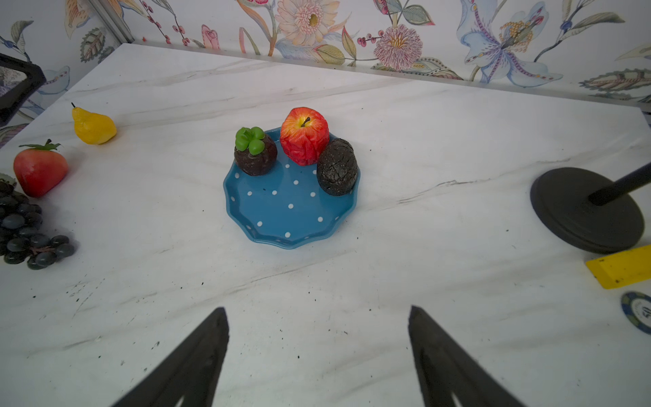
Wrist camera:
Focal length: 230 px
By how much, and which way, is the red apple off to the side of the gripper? 2.0 centimetres left, approximately.
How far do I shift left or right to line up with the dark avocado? 2.1 centimetres right or so.
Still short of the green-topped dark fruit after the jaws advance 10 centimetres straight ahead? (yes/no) Yes.
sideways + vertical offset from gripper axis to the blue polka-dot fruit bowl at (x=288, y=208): The gripper should go 4.4 centimetres left and 7.2 centimetres down.
